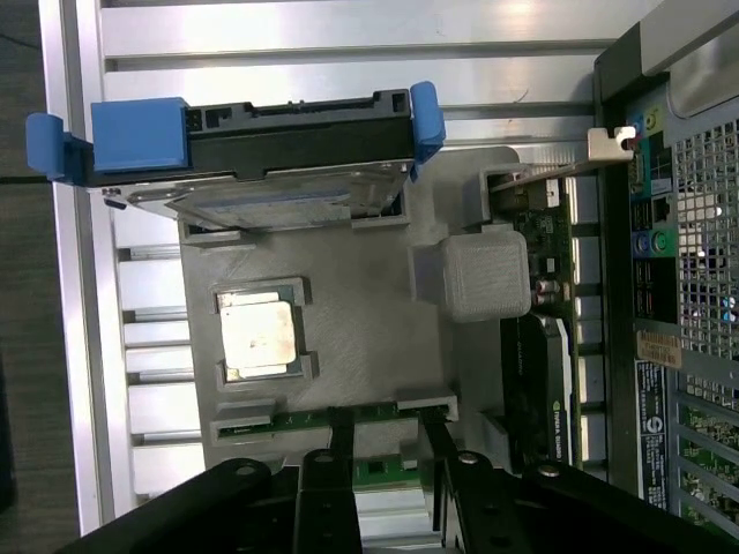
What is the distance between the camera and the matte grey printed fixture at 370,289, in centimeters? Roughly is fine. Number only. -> 29
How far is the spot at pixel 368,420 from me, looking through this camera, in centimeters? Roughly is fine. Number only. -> 28
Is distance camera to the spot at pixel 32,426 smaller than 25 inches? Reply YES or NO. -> NO
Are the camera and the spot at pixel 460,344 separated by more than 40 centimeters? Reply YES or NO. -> NO
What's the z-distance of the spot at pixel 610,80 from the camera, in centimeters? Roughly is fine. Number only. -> 27
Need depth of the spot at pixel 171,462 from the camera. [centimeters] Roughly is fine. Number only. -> 29
